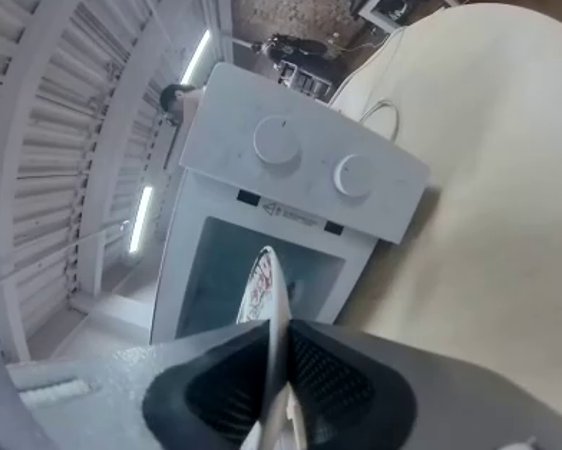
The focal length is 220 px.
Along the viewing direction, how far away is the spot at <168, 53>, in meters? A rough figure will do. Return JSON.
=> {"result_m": 2.82}
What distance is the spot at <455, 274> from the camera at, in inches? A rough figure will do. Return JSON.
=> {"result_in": 6}
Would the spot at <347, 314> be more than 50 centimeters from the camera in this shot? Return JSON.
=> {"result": false}
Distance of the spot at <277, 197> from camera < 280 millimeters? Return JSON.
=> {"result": true}
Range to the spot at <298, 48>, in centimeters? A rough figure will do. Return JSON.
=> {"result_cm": 267}
